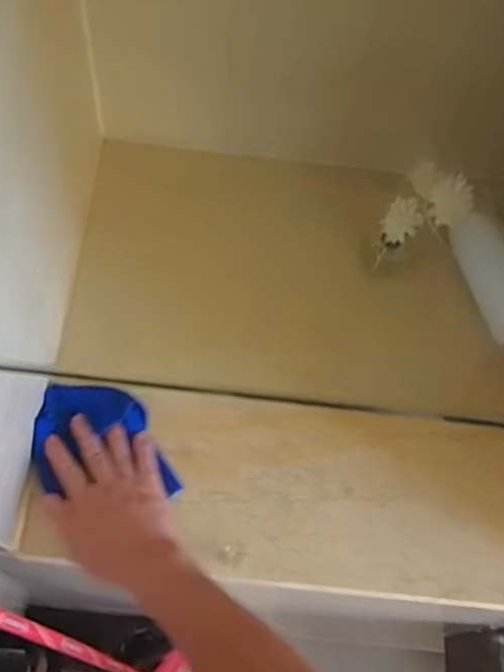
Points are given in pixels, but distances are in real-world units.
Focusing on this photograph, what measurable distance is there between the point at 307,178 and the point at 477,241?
0.220m

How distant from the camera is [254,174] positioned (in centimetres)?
81.5

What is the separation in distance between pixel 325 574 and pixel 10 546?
1.007 ft

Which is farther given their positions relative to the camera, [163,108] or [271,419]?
[163,108]

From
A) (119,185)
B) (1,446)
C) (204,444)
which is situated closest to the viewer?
(1,446)

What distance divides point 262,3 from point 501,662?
0.858m

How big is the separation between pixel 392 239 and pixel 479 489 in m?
0.279

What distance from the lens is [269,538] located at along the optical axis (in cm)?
58.6

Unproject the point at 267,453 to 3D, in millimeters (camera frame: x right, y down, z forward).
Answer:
(15, 132, 647)

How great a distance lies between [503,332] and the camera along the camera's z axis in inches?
27.16

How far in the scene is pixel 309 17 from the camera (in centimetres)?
78.7

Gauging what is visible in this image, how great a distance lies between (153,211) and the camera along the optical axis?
2.624ft

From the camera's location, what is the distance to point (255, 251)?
83.0 centimetres

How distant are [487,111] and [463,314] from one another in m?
0.230

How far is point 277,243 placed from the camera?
32.55 inches

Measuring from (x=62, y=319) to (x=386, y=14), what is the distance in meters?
0.506

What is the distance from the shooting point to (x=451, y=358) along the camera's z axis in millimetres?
762

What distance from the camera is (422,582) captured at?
0.590 metres

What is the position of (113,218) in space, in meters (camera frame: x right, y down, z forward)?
(-0.177, -0.139, 0.784)

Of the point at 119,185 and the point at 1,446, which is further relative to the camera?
the point at 119,185

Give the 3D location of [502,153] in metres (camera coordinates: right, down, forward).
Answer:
(0.286, -0.200, 0.772)

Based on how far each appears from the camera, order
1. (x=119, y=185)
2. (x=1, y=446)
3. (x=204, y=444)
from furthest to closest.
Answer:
(x=119, y=185) > (x=204, y=444) > (x=1, y=446)
